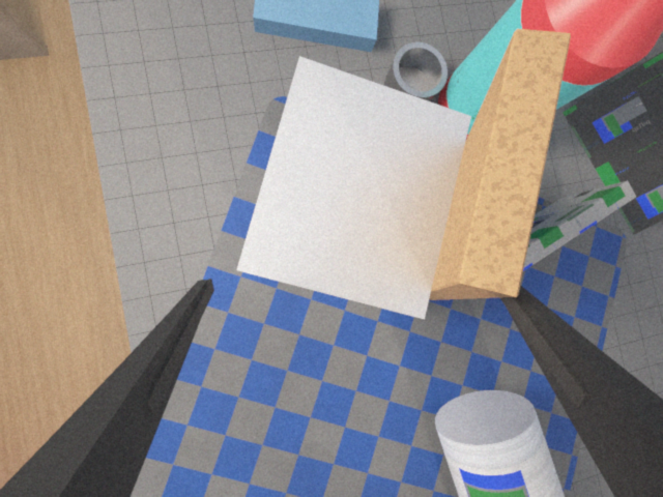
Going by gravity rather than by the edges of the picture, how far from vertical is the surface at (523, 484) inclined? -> ~83 deg.
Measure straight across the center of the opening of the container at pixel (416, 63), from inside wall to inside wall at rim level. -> ~1.3in.
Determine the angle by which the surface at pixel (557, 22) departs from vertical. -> ~32 deg.
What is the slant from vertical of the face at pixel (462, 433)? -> ~0 deg.
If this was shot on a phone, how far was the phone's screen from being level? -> ~9 deg.
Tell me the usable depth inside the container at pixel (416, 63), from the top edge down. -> ~0.8in.
